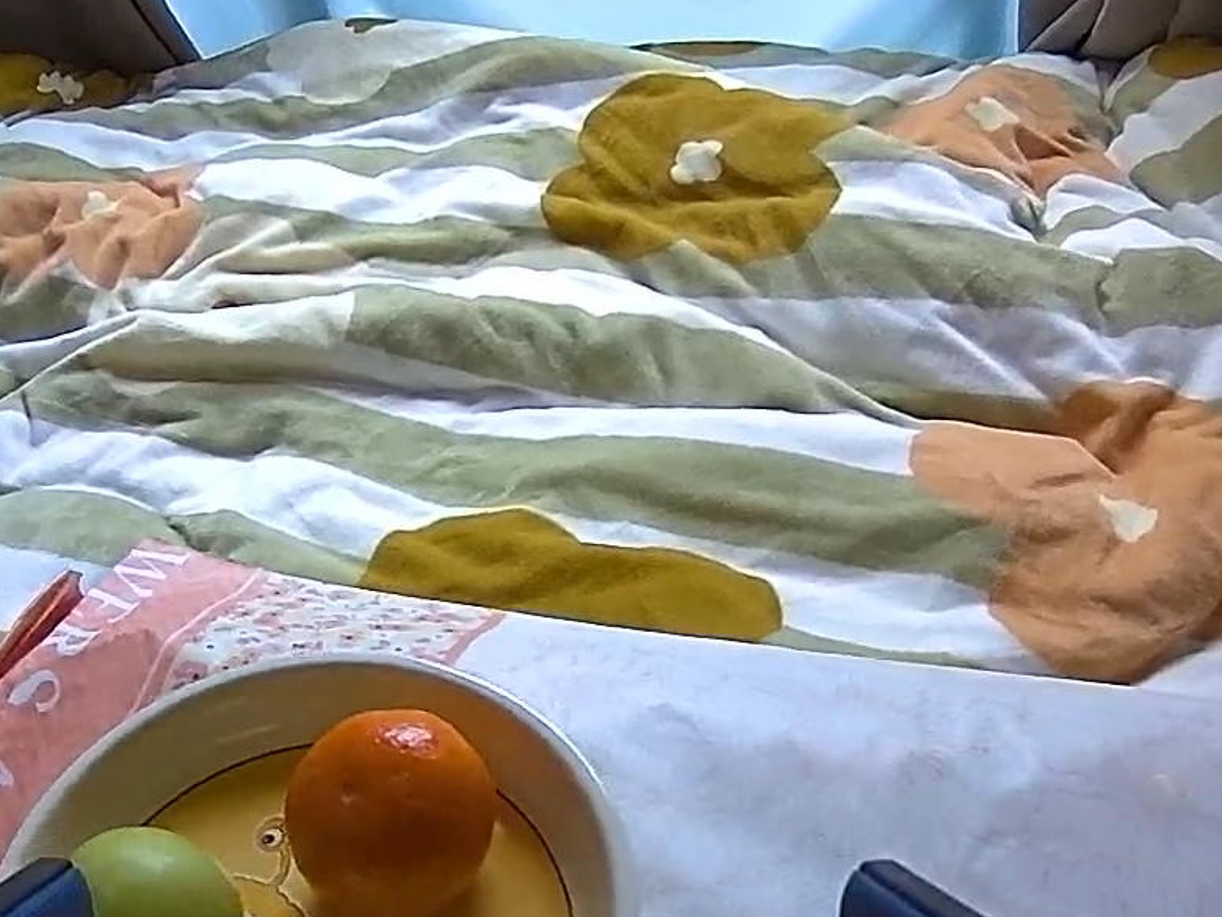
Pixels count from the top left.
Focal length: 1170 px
(1) Not the length, the width: how wide is the orange @ (392, 808)?
A) 62 mm
B) 38 mm
Solution: A
(2) For this image, determine the depth of the green apple @ (166, 906).
A) 612 mm
B) 316 mm
Solution: B
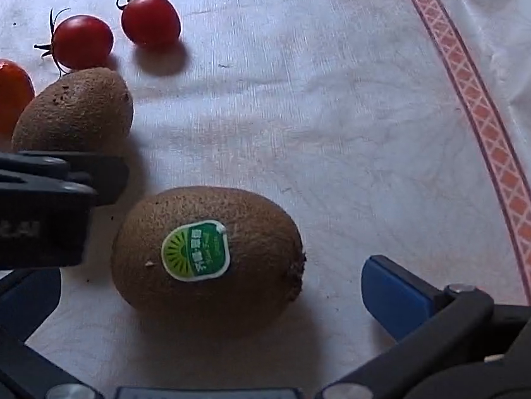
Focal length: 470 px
(3) Not the length, the width: how wide is the kiwi @ (248, 294)?
A) 62 mm
B) 16 mm
C) 31 mm
Solution: A
(4) For this image, determine the depth of the white cloth @ (311, 90).
A) 136 mm
B) 218 mm
Solution: B
